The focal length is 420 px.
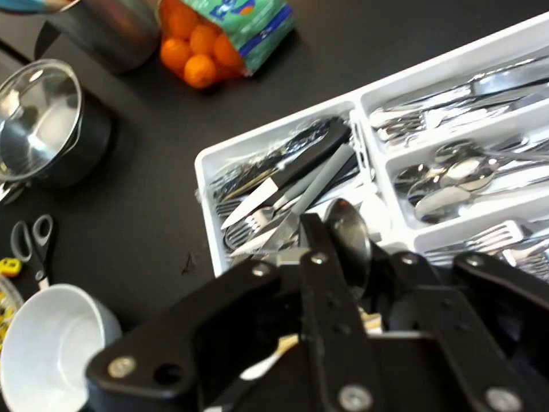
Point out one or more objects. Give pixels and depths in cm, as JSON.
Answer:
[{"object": "white bowl", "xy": [52, 349], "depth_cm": 56.5}, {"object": "pot", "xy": [83, 149], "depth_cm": 62.6}, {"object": "grey-handled knife", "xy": [326, 174], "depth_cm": 50.8}, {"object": "metal spoon", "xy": [351, 228], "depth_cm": 15.2}, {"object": "white cutlery tray", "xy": [281, 126], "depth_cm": 53.4}]

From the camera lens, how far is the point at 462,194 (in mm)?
474

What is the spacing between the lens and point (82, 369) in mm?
555

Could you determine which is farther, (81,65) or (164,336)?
(81,65)

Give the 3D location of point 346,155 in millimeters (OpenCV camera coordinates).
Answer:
(86, -61, 509)

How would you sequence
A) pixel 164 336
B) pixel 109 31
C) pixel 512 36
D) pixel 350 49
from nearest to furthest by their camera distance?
pixel 164 336
pixel 512 36
pixel 350 49
pixel 109 31

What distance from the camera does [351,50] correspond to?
0.588m

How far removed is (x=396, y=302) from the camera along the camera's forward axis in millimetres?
109

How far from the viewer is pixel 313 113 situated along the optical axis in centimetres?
52.6

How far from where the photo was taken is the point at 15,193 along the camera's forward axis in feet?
2.235

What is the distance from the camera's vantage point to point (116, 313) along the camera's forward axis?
1.903 ft

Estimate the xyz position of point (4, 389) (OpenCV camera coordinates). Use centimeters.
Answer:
(-33.3, 22.7, 50.3)

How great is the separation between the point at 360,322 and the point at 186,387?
39 mm

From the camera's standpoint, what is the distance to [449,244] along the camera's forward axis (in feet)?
1.535

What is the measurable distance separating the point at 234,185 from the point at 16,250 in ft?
1.260

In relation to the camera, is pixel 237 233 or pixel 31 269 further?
pixel 31 269

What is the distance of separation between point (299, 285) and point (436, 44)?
530 millimetres

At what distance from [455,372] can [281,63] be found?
59.0 cm
